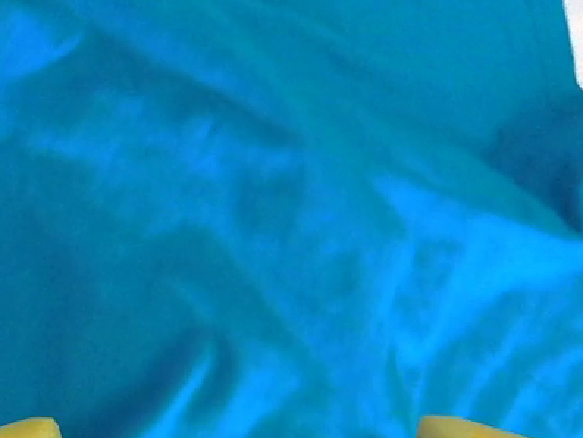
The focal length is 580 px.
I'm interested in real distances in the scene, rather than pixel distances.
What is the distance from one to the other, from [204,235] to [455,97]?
115mm

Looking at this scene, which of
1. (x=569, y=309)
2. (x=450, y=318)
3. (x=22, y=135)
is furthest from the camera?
(x=569, y=309)

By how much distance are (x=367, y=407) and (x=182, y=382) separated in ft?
0.235

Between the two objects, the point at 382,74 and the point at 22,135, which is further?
the point at 382,74

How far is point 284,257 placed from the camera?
7.10 inches

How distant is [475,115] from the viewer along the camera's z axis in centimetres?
23.0

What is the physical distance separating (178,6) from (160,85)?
0.023 meters

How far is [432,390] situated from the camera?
222 millimetres

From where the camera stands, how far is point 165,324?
16.1 centimetres

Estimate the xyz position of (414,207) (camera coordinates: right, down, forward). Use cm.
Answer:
(4.3, -0.4, 20.8)

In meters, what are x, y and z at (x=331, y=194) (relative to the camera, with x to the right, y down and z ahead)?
(0.012, -0.008, 0.188)

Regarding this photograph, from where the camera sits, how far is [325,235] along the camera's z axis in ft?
0.618

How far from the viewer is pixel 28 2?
134 mm

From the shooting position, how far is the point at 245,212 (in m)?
0.172

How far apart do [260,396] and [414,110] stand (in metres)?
0.111

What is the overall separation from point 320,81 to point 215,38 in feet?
0.125

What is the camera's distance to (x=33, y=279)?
0.463ft

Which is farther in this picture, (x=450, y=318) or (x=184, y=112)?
(x=450, y=318)

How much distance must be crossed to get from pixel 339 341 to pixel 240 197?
2.44 inches

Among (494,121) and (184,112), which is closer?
(184,112)

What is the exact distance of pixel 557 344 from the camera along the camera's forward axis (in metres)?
0.260

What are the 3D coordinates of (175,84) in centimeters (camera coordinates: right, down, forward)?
(-3.2, -3.7, 15.9)

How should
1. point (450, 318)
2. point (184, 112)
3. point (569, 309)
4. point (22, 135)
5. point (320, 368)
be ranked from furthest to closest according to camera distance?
1. point (569, 309)
2. point (450, 318)
3. point (320, 368)
4. point (184, 112)
5. point (22, 135)
